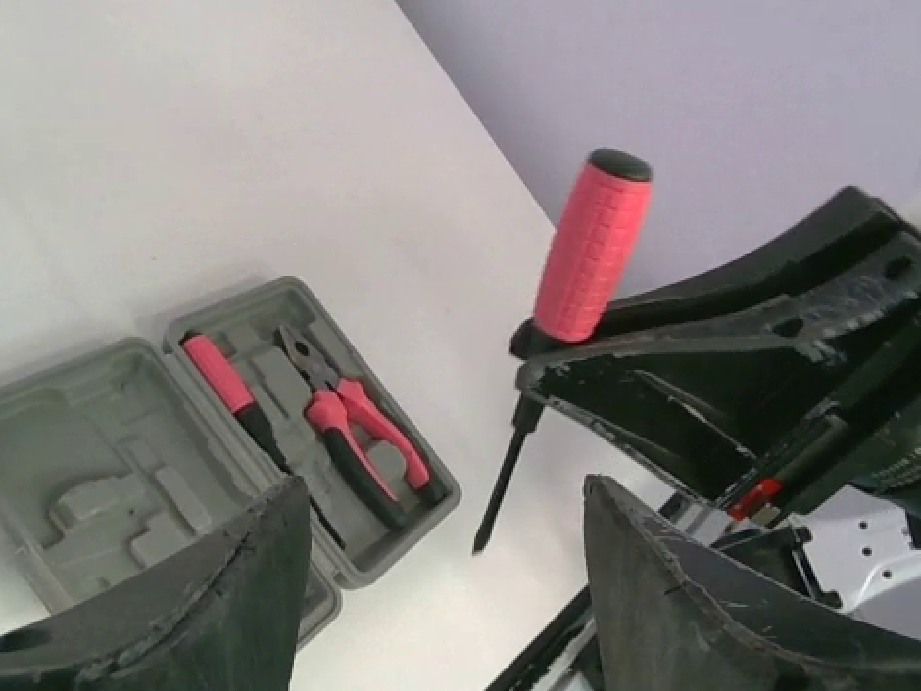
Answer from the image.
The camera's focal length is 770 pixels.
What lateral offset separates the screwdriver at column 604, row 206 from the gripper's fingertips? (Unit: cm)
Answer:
4.3cm to the right.
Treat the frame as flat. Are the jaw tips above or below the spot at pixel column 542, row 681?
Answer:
Above.
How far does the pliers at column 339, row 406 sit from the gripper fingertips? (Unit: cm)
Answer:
~36.6cm.
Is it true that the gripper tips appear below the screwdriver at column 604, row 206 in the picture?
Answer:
Yes.
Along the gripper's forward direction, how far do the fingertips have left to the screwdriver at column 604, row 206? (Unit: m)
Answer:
~0.091m.
